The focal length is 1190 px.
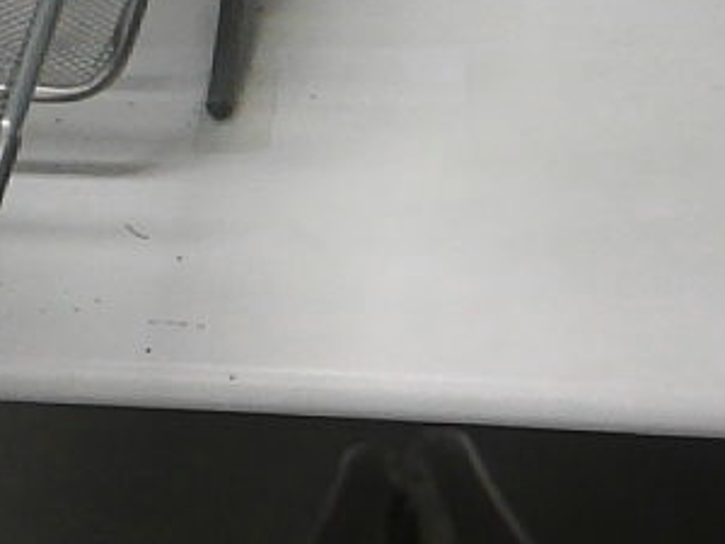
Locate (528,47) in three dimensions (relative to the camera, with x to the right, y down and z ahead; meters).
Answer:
(0.066, -0.090, 0.469)

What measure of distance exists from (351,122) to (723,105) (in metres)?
0.142

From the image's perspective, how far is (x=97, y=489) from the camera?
1.151m

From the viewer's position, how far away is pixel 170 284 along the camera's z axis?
429mm

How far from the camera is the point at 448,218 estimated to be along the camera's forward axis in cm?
43.3

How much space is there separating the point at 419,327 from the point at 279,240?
0.063 m

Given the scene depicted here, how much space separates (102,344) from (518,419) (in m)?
0.146

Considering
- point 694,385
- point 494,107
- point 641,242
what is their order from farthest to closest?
1. point 494,107
2. point 641,242
3. point 694,385

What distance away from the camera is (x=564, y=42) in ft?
1.538

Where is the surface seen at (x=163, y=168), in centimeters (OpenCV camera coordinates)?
(-7.6, -4.0, 45.4)

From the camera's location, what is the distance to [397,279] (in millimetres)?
422

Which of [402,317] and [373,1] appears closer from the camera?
[402,317]

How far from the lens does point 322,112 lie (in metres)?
0.462

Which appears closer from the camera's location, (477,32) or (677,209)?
(677,209)

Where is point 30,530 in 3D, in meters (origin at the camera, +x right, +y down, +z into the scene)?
(-0.309, 0.240, 1.140)

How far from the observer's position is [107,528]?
112.9 cm

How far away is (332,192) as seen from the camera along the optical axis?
17.45 inches

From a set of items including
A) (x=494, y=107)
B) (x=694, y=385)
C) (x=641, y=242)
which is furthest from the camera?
(x=494, y=107)

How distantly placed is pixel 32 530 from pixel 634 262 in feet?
2.829

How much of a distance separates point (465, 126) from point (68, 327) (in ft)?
0.536

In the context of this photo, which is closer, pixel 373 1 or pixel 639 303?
pixel 639 303

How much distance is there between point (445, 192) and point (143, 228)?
11.3cm

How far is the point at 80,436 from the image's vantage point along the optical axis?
1.062 m
